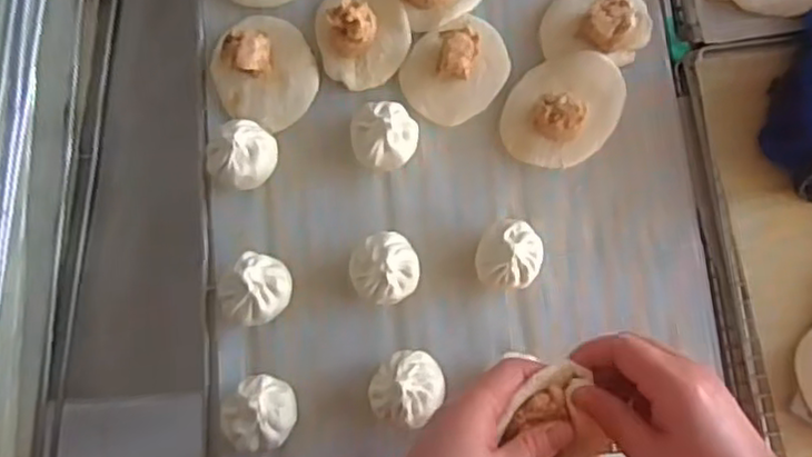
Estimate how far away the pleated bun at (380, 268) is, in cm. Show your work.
Edges: (384, 231), (384, 306)
True size ≈ 5.8 cm
Size in the image = 306 - 231 = 75 px
Focal length ≈ 740 px
Distance from the camera = focal length × true size / size in the image = 740 × 5.8 / 75 = 57.2 cm
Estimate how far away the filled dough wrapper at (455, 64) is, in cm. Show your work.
Edges: (404, 99), (506, 48)
True size ≈ 9.4 cm
Size in the image = √((506 - 404)² + (99 - 48)²) = 114 px
Distance from the camera = focal length × true size / size in the image = 740 × 9.4 / 114 = 61.0 cm
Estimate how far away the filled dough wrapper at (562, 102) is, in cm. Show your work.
Edges: (501, 110), (623, 110)
True size ≈ 9.9 cm
Size in the image = 623 - 501 = 122 px
Distance from the camera = focal length × true size / size in the image = 740 × 9.9 / 122 = 60.0 cm
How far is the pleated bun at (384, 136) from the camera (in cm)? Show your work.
Edges: (384, 100), (384, 172)
True size ≈ 5.7 cm
Size in the image = 172 - 100 = 72 px
Distance from the camera = focal length × true size / size in the image = 740 × 5.7 / 72 = 58.6 cm
